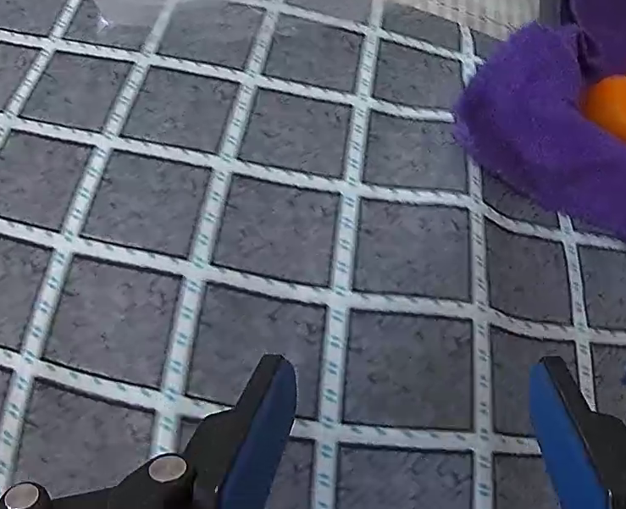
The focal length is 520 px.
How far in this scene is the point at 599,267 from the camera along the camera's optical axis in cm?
17.1

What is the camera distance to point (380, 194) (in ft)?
0.559

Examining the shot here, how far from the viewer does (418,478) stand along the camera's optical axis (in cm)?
12.8

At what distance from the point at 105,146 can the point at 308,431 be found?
11.1 cm

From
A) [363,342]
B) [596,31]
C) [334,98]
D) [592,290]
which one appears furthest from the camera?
[596,31]

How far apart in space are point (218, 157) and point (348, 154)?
44 millimetres

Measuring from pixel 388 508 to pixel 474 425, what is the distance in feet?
0.112

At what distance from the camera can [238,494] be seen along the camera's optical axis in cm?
7.8

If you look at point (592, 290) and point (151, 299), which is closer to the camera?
point (151, 299)

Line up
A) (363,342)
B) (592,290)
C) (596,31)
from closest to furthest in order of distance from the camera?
(363,342) → (592,290) → (596,31)

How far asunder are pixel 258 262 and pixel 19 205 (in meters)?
0.082

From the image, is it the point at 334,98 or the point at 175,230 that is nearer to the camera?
the point at 175,230

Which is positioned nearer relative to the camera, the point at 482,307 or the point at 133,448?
the point at 133,448

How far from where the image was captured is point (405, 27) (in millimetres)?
208

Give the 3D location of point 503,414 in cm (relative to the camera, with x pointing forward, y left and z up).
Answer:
(13.9, -5.4, -4.7)

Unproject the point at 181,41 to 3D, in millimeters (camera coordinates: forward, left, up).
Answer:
(187, 54, 81)

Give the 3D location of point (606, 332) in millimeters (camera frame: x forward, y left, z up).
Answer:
(159, -101, -28)

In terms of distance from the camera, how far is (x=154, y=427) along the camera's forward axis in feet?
0.416

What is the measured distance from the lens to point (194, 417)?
0.130m

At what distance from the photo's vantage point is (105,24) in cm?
18.4

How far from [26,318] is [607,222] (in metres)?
0.202

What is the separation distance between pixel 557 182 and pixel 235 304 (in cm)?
11.9

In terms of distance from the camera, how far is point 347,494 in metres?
0.125
